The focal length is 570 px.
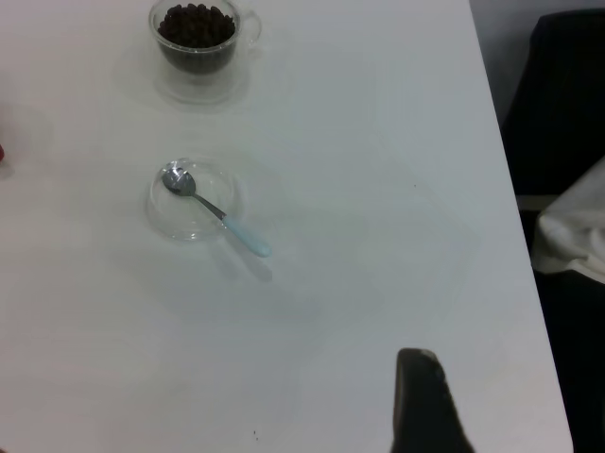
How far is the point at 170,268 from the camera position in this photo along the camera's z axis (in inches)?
19.61

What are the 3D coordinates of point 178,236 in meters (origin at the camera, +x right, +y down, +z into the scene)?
(-0.107, 0.004, 0.515)

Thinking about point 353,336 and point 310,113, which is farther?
point 310,113

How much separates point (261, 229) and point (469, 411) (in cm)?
23.3

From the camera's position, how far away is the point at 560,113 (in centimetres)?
90.6

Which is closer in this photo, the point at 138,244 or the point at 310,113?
the point at 138,244

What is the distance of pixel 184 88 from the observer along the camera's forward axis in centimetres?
60.3

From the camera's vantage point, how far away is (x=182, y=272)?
1.633ft

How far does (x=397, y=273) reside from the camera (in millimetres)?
518

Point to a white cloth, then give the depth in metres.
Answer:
(576, 231), 0.735 metres

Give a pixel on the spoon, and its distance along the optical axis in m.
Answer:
(221, 219), 0.526 m

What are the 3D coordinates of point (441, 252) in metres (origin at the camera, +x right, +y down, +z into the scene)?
(0.133, 0.019, 0.533)

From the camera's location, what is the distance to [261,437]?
0.44m

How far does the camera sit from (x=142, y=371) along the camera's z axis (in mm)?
452

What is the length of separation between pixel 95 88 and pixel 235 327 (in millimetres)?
297

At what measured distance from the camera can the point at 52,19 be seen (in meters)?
0.63

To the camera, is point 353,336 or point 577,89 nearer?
point 353,336

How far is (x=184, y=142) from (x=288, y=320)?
21.0cm

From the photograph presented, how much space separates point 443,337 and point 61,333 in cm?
31.3
